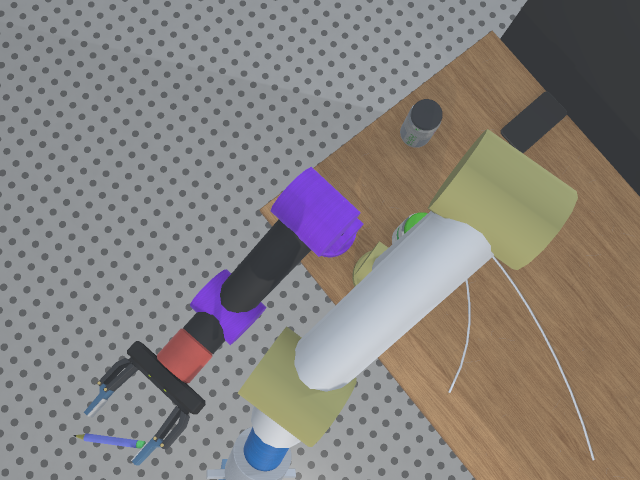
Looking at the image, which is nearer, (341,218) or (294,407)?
(294,407)

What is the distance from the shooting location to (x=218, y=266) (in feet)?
6.790

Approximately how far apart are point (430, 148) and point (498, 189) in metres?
0.820

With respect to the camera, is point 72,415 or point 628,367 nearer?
point 628,367

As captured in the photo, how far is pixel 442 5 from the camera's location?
2.269 metres

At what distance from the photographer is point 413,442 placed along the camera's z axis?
200.6 centimetres

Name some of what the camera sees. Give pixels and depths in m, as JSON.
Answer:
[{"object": "jar", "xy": [421, 123], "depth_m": 1.134}, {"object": "pen", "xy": [111, 440], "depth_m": 0.852}]

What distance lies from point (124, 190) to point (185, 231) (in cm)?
26.7

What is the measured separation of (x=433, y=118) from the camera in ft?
3.729

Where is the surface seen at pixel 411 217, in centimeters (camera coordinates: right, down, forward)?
(17.0, -4.2, 108.4)

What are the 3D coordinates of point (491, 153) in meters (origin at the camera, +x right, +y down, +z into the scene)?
(0.134, -0.068, 0.457)

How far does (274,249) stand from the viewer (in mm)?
792

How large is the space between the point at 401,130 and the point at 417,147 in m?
0.050

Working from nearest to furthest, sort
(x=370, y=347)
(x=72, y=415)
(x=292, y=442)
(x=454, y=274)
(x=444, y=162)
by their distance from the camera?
(x=454, y=274) < (x=370, y=347) < (x=292, y=442) < (x=444, y=162) < (x=72, y=415)

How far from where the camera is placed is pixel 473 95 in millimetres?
1274

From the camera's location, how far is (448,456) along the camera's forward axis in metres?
2.004

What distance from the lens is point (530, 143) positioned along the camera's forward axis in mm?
1254

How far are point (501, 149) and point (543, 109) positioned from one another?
900 mm
